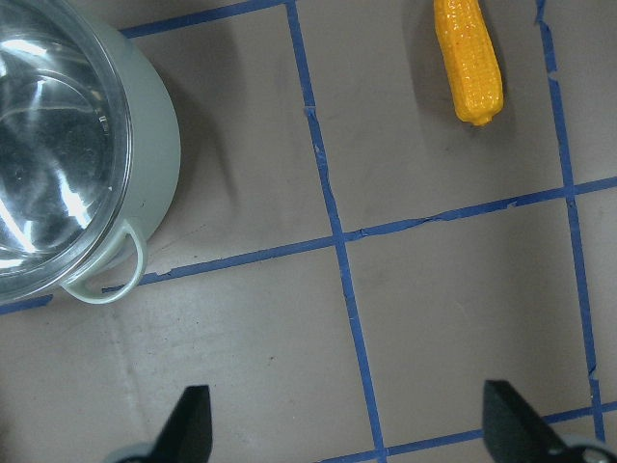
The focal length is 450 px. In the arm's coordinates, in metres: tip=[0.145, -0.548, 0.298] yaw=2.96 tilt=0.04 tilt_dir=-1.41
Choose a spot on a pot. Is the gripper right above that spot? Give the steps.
Pot: at (159, 144)
Going straight down, the gripper lands at: (327, 271)
Error right in the picture ≈ -0.128 m
Error up in the picture ≈ 0.117 m
Picture right, in the arm's axes = (cos(yaw), sin(yaw)) = (cos(2.96), sin(2.96)) = (-0.984, 0.181)
Picture up, in the arm's axes = (-sin(yaw), cos(yaw)) = (-0.181, -0.984)
Move = error right × picture right + error up × picture up = -0.128 × (-0.984, 0.181) + 0.117 × (-0.181, -0.984) = (0.105, -0.138) m
Goal = tip + move = (0.145, -0.548) + (0.105, -0.138) = (0.250, -0.686) m
Length of the move = √(0.105² + (-0.138)²) = 0.173 m
Lined up (within 0.02 m)? 0.173 ≥ 0.02, so no
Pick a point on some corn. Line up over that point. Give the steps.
Corn: at (467, 60)
Going straight down, the gripper lands at: (327, 271)
Error right in the picture ≈ 0.127 m
Error up in the picture ≈ 0.193 m
Picture right, in the arm's axes = (cos(yaw), sin(yaw)) = (cos(2.96), sin(2.96)) = (-0.984, 0.181)
Picture up, in the arm's axes = (-sin(yaw), cos(yaw)) = (-0.181, -0.984)
Move = error right × picture right + error up × picture up = 0.127 × (-0.984, 0.181) + 0.193 × (-0.181, -0.984) = (-0.160, -0.167) m
Goal = tip + move = (0.145, -0.548) + (-0.160, -0.167) = (-0.015, -0.715) m
Length of the move = √((-0.160)² + (-0.167)²) = 0.231 m
Lined up before the move (within 0.02 m)? 0.231 ≥ 0.02, so no
